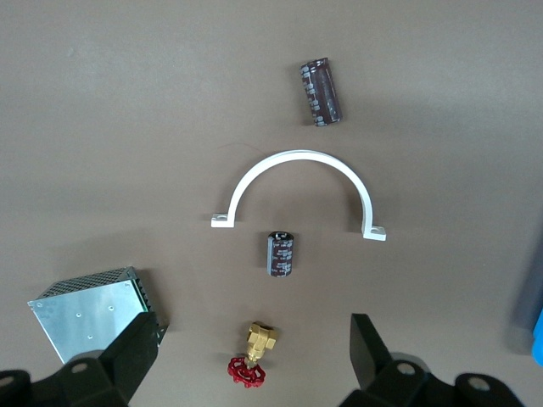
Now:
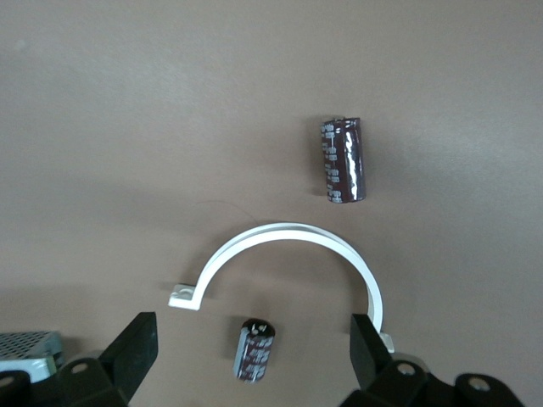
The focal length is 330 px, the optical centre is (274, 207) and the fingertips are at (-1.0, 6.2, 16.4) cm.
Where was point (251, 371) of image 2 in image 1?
[280, 267]
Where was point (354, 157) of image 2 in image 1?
[327, 88]
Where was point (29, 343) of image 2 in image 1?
[115, 275]
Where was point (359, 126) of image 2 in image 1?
[328, 64]
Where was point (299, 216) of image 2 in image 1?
[296, 144]
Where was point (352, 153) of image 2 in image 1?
[325, 85]
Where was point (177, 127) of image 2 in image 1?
[193, 92]
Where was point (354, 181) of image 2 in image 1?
[331, 107]
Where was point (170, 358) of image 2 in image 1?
[218, 273]
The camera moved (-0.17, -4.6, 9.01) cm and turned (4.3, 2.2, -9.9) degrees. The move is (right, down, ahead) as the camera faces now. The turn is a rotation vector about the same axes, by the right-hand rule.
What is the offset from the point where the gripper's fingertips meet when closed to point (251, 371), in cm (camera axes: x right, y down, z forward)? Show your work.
Same point in image 1: (280, 267)
Lens distortion: small
With the camera's turn undone = (280, 267) rotated by (-4.3, -2.2, 9.9) degrees = (255, 292)
Disparity in y = 292 - 371 = -79 px
Pixels from centre = 292 - 207 = 85 px
Depth = (focal length × move down - pixels from centre × move ahead) / disparity = (330 × (-4.6) - 85 × 9.01) / (-79) = (-1518 - 765.85) / (-79) = -2283.85 / (-79) = 28.9 cm
Right of the camera ≈ -2.0 cm
Down from the camera ≈ 14.5 cm
From the fingertips = (right, down, depth) - fingertips = (-2.0, 14.5, 28.9) - (-1.0, 6.2, 16.4) = (-1.0, 8.3, 12.5) cm
Would the fingertips close on that exact spot? no
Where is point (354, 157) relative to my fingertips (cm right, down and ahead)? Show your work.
Same point in image 1: (327, 88)
Lens distortion: small
With the camera's turn undone = (327, 88) rotated by (-4.3, -2.2, 9.9) degrees = (330, 125)
Disparity in y = 125 - 157 = -32 px
Pixels from centre = 125 - 207 = -82 px
Depth = (focal length × move down - pixels from centre × move ahead) / disparity = (330 × (-4.6) - (-82) × 9.01) / (-32) = (-1518 - (-738.82)) / (-32) = -779.18 / (-32) = 24.3 cm
Right of the camera = (x - centre x) × depth / focal length = (354 - 274) × 24.3 / 330 = 5.9 cm
Down from the camera = (y - centre y) × depth / focal length = (157 - 207) × 24.3 / 330 = -3.7 cm
From the fingertips = (right, down, depth) - fingertips = (5.9, -3.7, 24.3) - (-1.0, 6.2, 16.4) = (6.9, -9.9, 7.9) cm
Would the fingertips close on that exact spot? no
